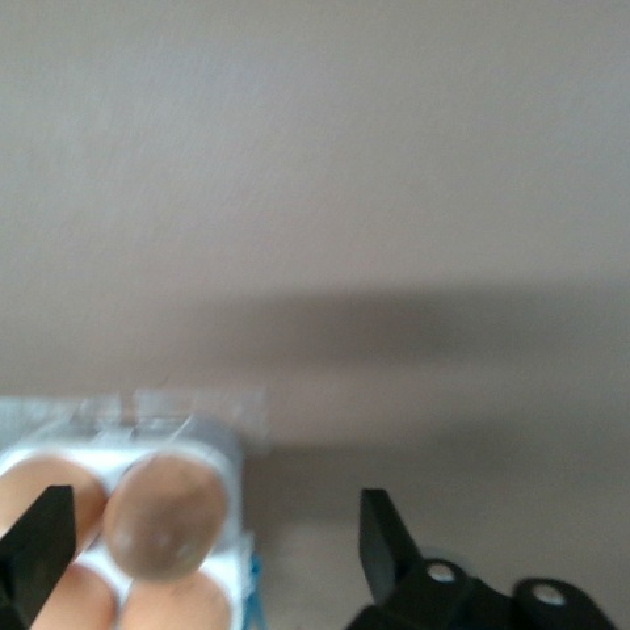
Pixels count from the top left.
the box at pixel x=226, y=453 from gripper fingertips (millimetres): 34
